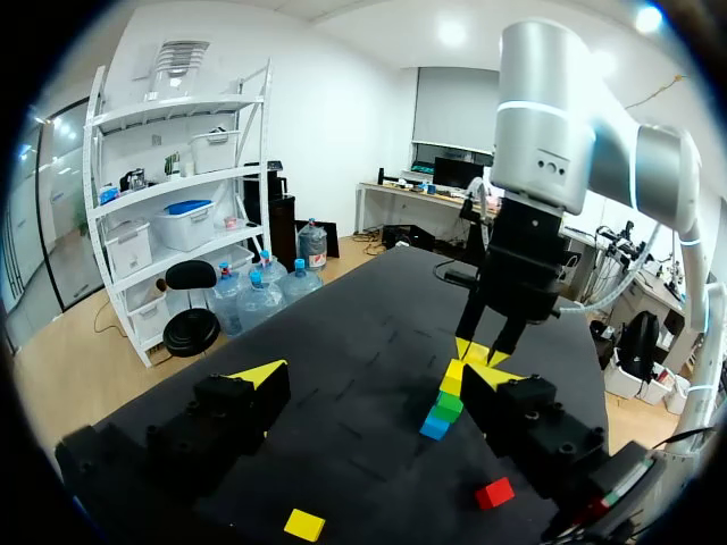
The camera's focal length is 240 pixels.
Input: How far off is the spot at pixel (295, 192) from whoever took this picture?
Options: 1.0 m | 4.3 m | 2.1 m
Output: 2.1 m
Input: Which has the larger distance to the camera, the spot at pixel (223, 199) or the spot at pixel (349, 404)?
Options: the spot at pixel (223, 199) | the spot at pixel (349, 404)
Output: the spot at pixel (223, 199)
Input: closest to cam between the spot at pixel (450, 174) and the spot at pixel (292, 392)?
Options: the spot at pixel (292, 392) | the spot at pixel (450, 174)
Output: the spot at pixel (292, 392)
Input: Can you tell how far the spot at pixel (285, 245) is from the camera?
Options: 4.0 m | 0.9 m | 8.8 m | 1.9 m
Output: 1.9 m
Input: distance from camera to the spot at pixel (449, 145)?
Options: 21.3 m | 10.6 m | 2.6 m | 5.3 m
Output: 2.6 m
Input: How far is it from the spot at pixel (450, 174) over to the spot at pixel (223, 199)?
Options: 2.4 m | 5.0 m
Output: 2.4 m
